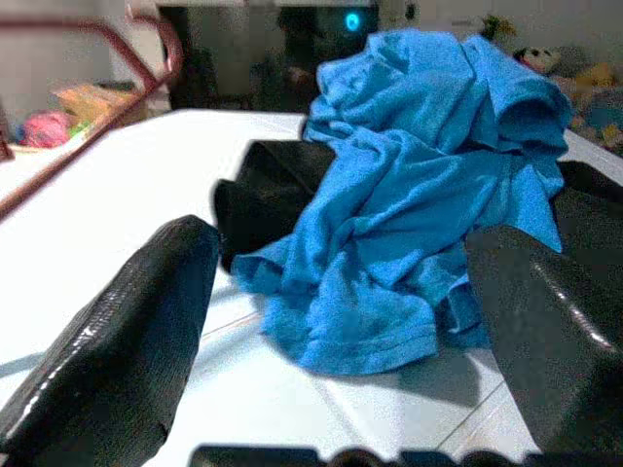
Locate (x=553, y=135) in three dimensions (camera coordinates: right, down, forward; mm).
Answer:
(143, -56, 233)

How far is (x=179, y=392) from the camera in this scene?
7.9 centimetres

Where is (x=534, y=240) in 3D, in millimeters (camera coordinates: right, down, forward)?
(47, 2, 83)

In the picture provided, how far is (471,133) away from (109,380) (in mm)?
227

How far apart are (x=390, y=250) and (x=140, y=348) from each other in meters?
0.164

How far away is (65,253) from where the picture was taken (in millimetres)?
271

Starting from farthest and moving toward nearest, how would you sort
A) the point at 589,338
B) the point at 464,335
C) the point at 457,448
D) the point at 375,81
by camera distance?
1. the point at 375,81
2. the point at 464,335
3. the point at 457,448
4. the point at 589,338

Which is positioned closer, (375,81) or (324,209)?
(324,209)

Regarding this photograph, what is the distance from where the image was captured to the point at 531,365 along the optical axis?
7.6cm

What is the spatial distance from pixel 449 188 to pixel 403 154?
3.0 cm

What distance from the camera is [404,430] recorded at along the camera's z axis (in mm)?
157

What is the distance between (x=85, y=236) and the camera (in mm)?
294

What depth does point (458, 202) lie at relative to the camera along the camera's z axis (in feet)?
0.690

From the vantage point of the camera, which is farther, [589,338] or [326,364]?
[326,364]

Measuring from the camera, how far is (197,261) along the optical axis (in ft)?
0.276

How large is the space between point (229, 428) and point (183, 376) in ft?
0.286

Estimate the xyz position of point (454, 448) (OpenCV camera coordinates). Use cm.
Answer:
(5.5, 8.4, 15.1)

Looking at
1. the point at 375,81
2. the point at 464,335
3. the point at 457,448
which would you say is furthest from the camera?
the point at 375,81

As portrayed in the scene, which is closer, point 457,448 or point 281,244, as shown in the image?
point 457,448

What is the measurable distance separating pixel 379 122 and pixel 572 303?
20.0 cm

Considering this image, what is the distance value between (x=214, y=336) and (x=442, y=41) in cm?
24.0

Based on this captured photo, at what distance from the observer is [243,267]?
0.719 ft

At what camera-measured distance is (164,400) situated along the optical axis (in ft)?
0.234
